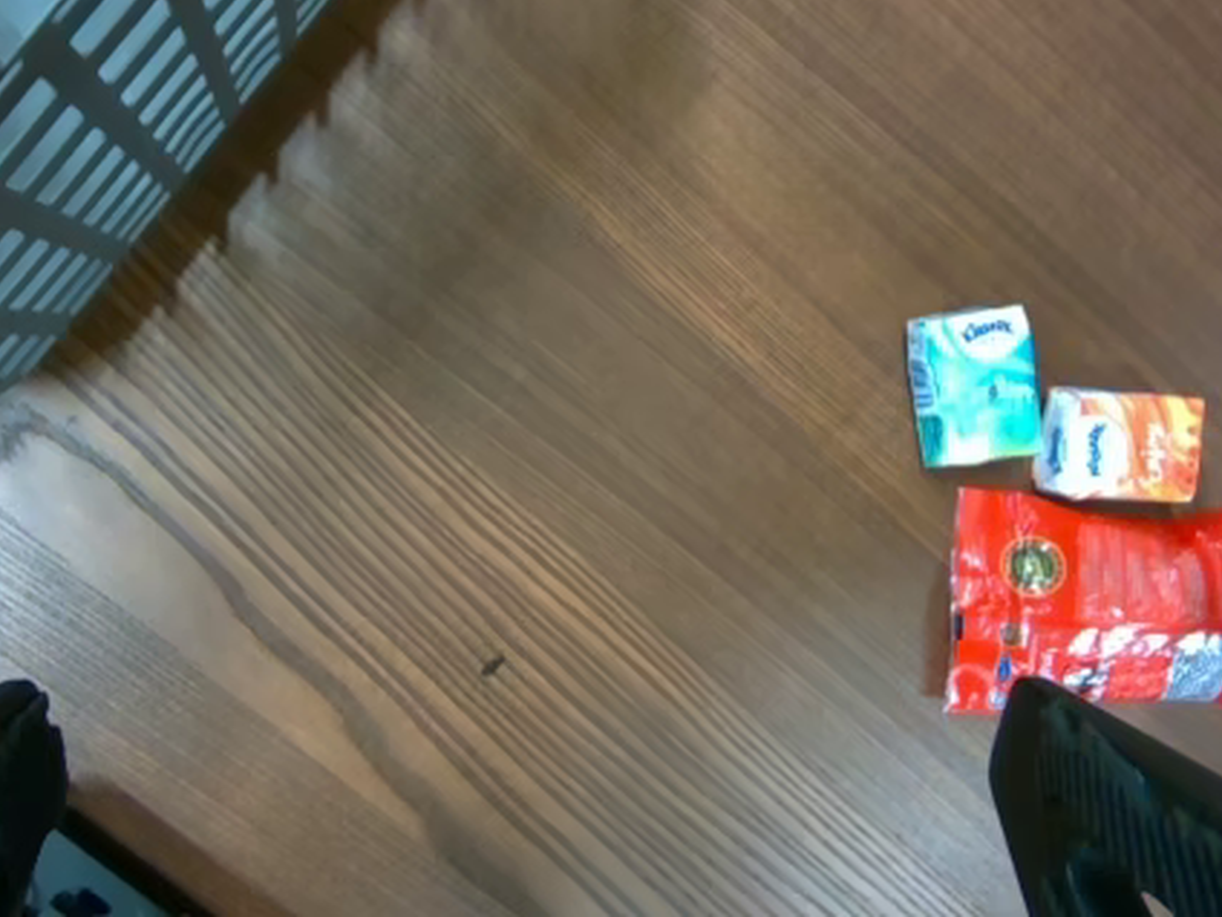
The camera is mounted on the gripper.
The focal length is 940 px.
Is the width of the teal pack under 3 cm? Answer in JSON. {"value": false}
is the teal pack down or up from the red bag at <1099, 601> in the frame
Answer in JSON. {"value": "up"}
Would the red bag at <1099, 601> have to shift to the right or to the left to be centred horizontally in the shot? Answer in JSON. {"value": "left"}
